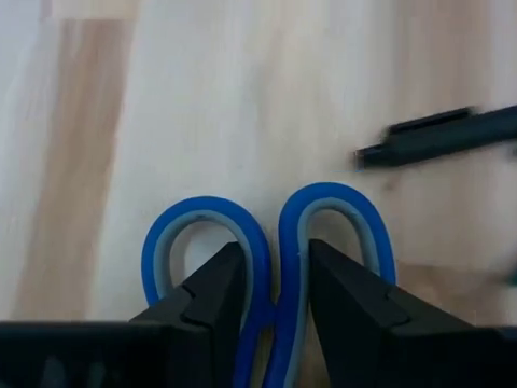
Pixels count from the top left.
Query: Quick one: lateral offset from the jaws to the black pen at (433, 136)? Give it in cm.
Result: 4.9 to the right
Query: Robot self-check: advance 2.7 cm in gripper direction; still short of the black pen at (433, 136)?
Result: no
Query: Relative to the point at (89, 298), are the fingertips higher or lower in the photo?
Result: higher
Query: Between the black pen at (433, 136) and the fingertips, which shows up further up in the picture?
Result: the black pen at (433, 136)
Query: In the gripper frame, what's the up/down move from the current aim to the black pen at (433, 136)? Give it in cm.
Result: 3.6 up
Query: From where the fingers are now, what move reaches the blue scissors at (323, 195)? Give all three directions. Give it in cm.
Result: 1.2 to the right, 2.2 up, 0.2 back
